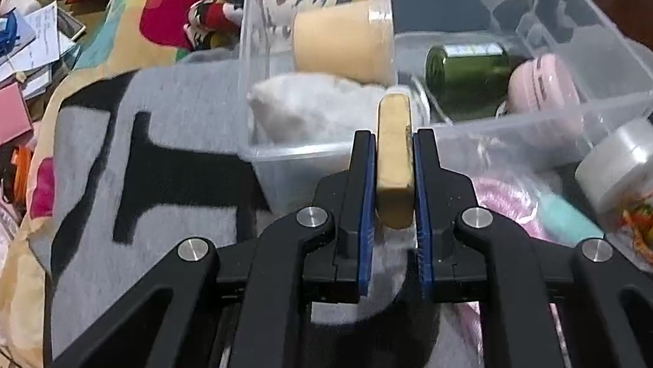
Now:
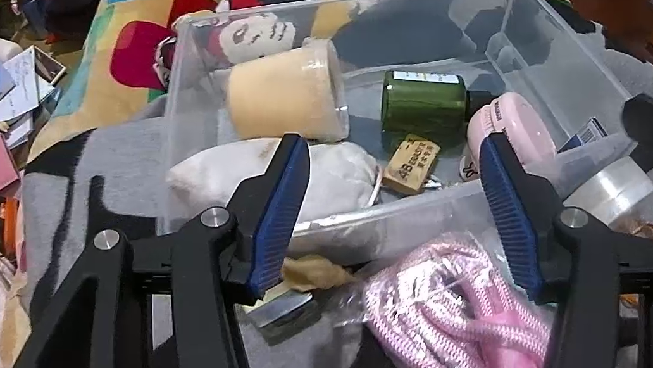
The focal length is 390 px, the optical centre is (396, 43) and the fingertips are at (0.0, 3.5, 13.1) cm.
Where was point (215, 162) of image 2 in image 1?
[294, 83]
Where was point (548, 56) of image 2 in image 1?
[572, 38]
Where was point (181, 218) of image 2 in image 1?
[258, 133]
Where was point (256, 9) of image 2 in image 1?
out of view
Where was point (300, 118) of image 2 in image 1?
[365, 58]
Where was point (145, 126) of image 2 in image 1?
[196, 68]
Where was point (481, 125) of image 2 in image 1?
[523, 76]
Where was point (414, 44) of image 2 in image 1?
[447, 20]
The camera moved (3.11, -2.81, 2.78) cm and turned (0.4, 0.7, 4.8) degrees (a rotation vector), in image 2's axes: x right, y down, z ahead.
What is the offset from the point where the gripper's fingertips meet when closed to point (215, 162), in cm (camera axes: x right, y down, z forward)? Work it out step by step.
Same point in image 1: (294, 83)
Lens distortion: too large to triangulate
Estimated depth ≈ 15.3 cm
Right of the camera ≈ -8.0 cm
Down from the camera ≈ 5.2 cm
Offset = (right, down, depth) - fingertips = (-8.0, 5.2, 15.3) - (0.0, 3.5, 13.1) = (-8.0, 1.7, 2.2) cm
Is that point where the fingertips would close? no
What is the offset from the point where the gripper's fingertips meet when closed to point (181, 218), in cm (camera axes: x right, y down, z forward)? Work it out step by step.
Same point in image 1: (258, 133)
Lens distortion: too large to triangulate
Estimated depth ≈ 13.7 cm
Right of the camera ≈ -9.2 cm
Down from the camera ≈ 7.5 cm
Offset = (right, down, depth) - fingertips = (-9.2, 7.5, 13.7) - (0.0, 3.5, 13.1) = (-9.2, 4.0, 0.6) cm
Is that point where the fingertips would close? no
